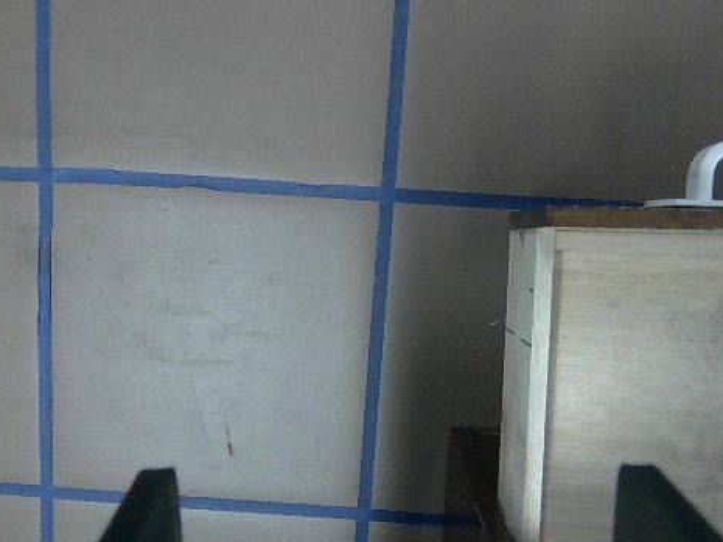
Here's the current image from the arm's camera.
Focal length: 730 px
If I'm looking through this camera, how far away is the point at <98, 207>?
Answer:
51 centimeters
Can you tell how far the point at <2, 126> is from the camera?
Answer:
50 centimeters
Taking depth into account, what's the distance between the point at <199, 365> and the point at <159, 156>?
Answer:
15 centimeters
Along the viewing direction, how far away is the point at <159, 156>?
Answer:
50 centimeters
